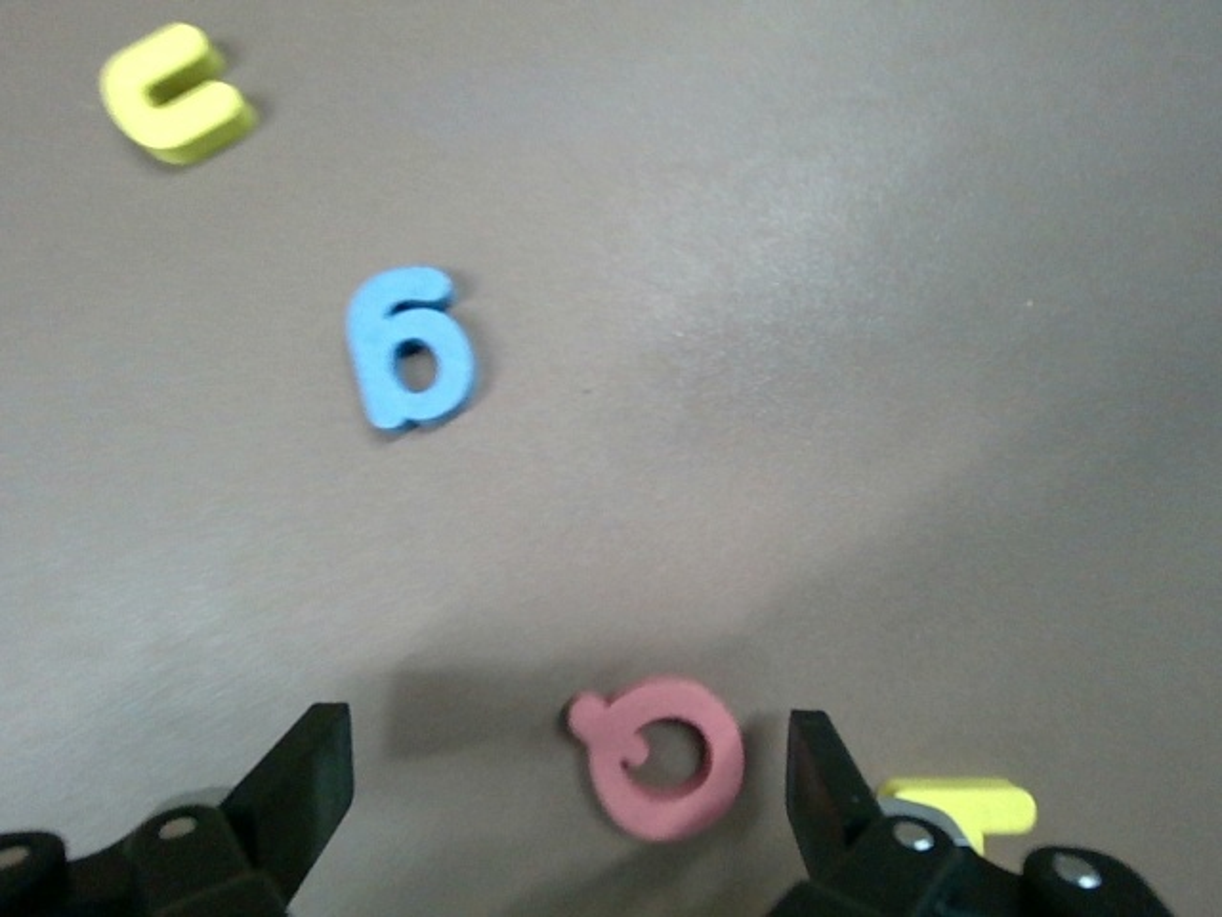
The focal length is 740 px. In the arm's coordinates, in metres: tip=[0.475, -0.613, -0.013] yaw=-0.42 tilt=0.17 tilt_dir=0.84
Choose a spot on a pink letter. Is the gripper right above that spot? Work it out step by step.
Pink letter: at (663, 755)
Going straight down, the gripper lands at: (570, 746)
Gap right in the picture ~ 0.020 m
Gap up in the picture ~ -0.001 m
Picture right, in the arm's axes = (cos(yaw), sin(yaw)) = (cos(-0.42), sin(-0.42)) = (0.913, -0.408)
Picture up, in the arm's axes = (-sin(yaw), cos(yaw)) = (0.408, 0.913)
Move = gap right * picture right + gap up * picture up = 0.020 * (0.913, -0.408) + (-0.001) * (0.408, 0.913) = (0.018, -0.009) m
Target = tip + move = (0.475, -0.613) + (0.018, -0.009) = (0.493, -0.622) m
Distance to move = sqrt(0.018**2 + (-0.009)**2) = 0.02012 m
Lined up (within 0.02 m)? 0.02012 >= 0.02, so no
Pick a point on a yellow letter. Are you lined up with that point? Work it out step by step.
Yellow letter: at (965, 809)
Going straight down, the gripper lands at: (570, 746)
Gap right in the picture ~ 0.083 m
Gap up in the picture ~ -0.012 m
Picture right, in the arm's axes = (cos(yaw), sin(yaw)) = (cos(-0.42), sin(-0.42)) = (0.913, -0.408)
Picture up, in the arm's axes = (-sin(yaw), cos(yaw)) = (0.408, 0.913)
Move = gap right * picture right + gap up * picture up = 0.083 * (0.913, -0.408) + (-0.012) * (0.408, 0.913) = (0.071, -0.045) m
Target = tip + move = (0.475, -0.613) + (0.071, -0.045) = (0.546, -0.658) m
Distance to move = sqrt(0.071**2 + (-0.045)**2) = 0.084 m
Lined up (within 0.02 m)? 0.084 >= 0.02, so no
